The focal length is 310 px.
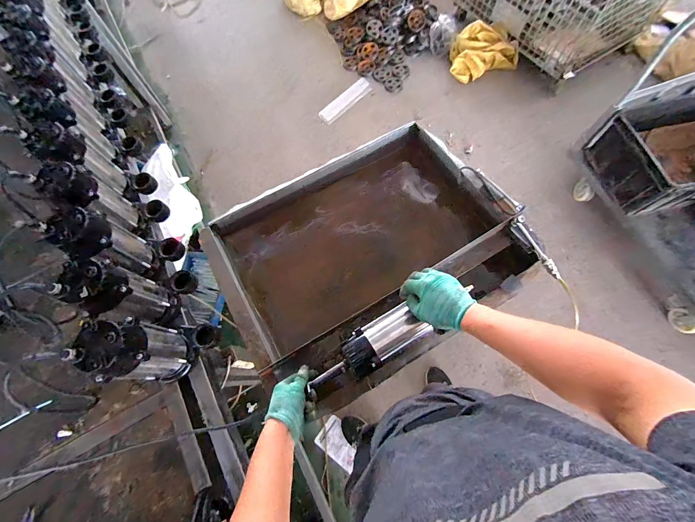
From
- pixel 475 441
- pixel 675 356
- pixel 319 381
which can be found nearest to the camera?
pixel 475 441

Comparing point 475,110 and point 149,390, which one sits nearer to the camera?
point 149,390

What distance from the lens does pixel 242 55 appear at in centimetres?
204.3

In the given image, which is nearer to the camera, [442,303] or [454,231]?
[442,303]

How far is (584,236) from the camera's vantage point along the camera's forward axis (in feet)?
5.245

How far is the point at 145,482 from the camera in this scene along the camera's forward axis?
62.0 centimetres

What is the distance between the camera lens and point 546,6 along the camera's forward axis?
1.609m

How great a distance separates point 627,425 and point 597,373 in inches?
2.19

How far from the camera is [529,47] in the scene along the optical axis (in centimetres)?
177.5

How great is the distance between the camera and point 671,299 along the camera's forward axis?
1.441 meters

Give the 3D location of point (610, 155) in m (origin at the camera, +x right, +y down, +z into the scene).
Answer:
(1.194, -0.480, 1.398)

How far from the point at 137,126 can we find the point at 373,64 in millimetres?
1522

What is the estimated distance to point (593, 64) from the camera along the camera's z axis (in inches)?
69.36

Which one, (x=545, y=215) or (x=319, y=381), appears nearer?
(x=319, y=381)

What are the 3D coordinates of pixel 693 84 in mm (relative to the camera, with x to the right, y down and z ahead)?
(1596, -815, 1419)

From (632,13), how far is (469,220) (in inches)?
75.07

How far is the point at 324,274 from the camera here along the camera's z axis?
94.4 cm

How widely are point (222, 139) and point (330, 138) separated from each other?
2.249 feet

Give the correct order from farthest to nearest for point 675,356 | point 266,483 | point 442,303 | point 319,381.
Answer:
1. point 675,356
2. point 319,381
3. point 442,303
4. point 266,483

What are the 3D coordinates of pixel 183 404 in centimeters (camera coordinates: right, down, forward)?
(-36.5, 31.9, 68.5)

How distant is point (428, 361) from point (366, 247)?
31.99 inches

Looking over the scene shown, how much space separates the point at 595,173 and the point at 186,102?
2355mm

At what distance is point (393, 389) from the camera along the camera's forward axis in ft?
4.869
